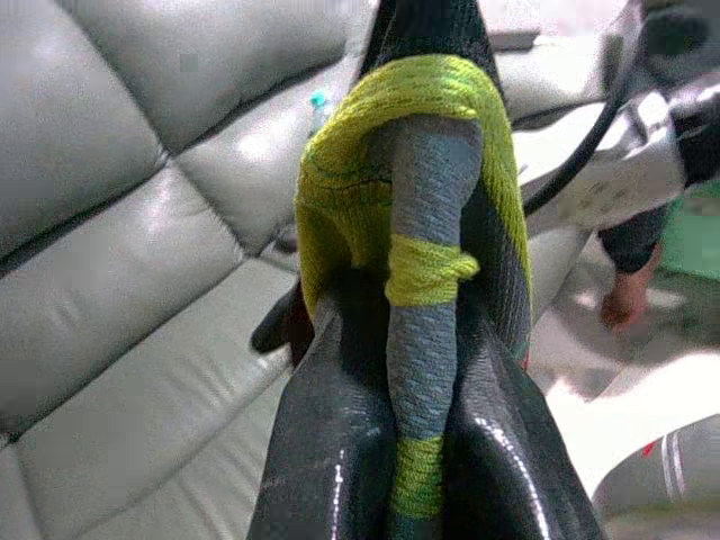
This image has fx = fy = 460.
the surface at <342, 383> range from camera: 2.4 inches
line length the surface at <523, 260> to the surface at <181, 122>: 38.8 inches
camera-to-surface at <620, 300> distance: 43.7 inches
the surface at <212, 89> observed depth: 37.3 inches
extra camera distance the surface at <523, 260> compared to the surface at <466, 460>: 1.4 inches
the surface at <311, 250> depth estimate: 3.7 inches
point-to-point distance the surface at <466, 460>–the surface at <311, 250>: 2.1 inches
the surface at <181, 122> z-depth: 36.8 inches
